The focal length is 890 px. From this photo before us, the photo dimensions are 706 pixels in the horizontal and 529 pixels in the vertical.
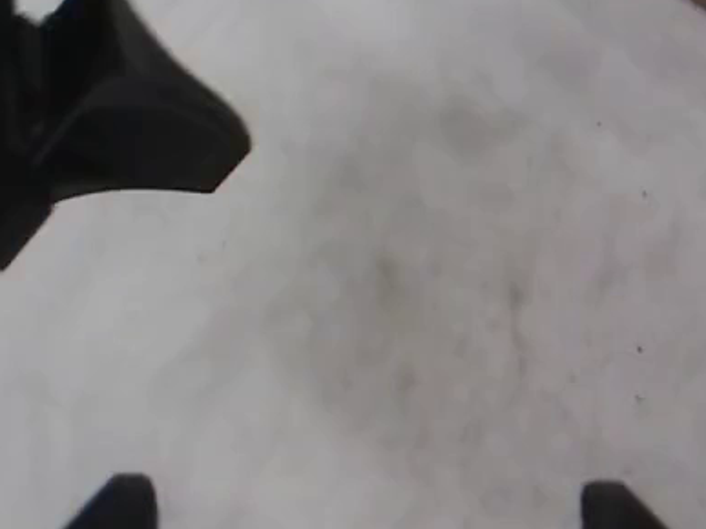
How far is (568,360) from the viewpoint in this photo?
30.2 centimetres

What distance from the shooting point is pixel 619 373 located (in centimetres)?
29.4

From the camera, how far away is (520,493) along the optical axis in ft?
0.963

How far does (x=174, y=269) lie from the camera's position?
36.8 cm

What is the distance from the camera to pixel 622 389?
0.959 feet

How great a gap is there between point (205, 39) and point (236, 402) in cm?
16.2

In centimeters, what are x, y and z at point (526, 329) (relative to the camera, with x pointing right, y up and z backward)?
(6.1, -2.3, -31.1)

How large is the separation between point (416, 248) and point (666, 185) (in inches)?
3.63

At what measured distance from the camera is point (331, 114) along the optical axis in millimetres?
364

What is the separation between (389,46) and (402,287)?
10.3cm

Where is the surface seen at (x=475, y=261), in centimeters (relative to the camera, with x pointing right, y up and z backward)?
(4.5, 0.1, -32.6)

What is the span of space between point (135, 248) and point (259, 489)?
0.116m

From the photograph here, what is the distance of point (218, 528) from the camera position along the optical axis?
32.7 cm

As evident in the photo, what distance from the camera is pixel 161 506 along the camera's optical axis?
338mm

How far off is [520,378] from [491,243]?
0.052 m

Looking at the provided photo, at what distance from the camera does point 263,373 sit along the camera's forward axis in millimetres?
340

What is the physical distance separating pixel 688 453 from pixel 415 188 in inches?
5.38

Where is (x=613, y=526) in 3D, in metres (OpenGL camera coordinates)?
(0.031, -0.031, -0.104)
